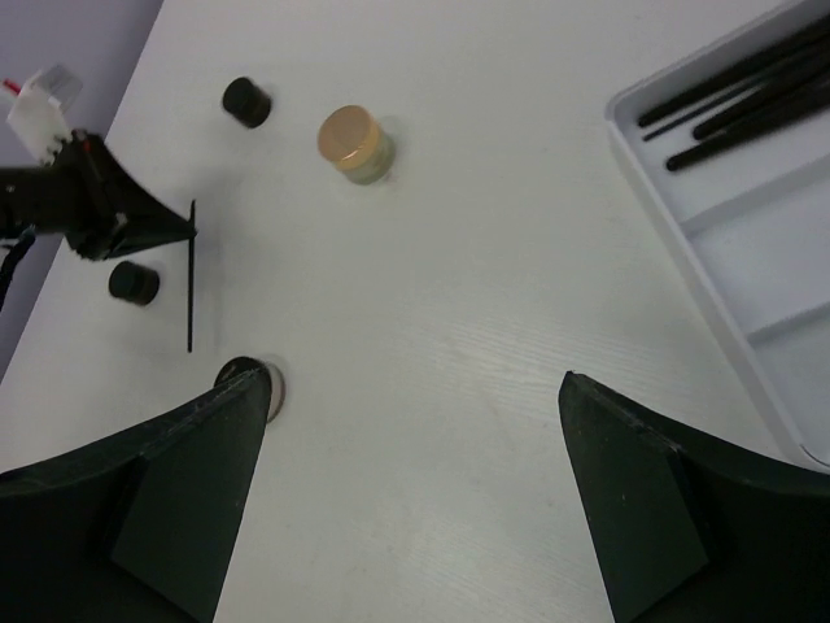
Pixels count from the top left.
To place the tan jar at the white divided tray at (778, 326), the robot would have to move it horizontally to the right in the image.
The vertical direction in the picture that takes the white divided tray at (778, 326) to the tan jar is up.
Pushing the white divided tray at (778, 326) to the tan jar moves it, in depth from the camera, farther
